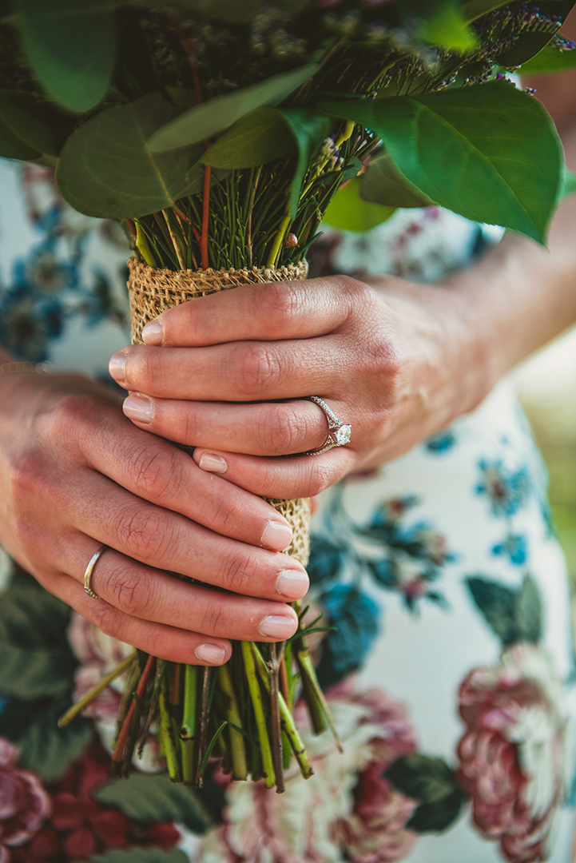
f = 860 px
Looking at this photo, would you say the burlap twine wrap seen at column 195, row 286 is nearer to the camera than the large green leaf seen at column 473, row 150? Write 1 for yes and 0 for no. 0
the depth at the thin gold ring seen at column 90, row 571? roughly 30 centimetres
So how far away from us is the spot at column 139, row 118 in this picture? roughly 24 centimetres
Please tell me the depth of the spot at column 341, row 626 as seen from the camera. roughly 41 centimetres
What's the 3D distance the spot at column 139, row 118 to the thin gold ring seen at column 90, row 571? roughly 15 centimetres
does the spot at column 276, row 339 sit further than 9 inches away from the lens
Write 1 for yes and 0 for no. 1
